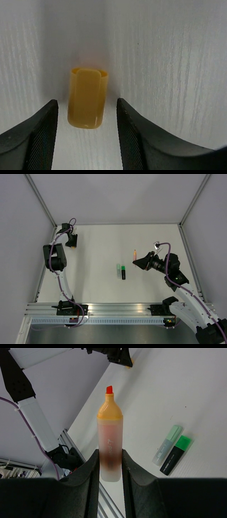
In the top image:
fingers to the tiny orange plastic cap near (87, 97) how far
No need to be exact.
From the fingertips, the distance to the tiny orange plastic cap near (87, 97) comes to 12 mm.
